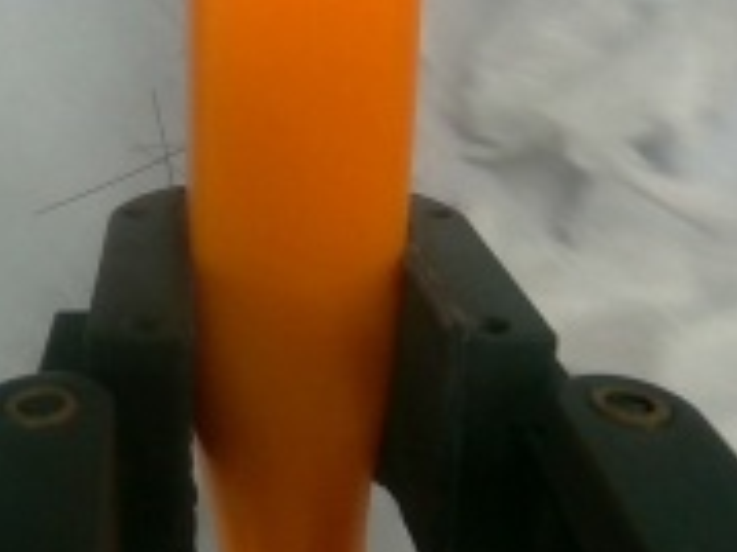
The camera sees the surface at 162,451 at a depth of 7.7 cm.
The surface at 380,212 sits 8.9 cm from the camera.
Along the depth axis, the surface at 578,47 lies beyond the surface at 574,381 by 8.5 cm.
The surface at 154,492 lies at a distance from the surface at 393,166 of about 3.8 cm.
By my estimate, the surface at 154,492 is 7.8 cm from the camera.
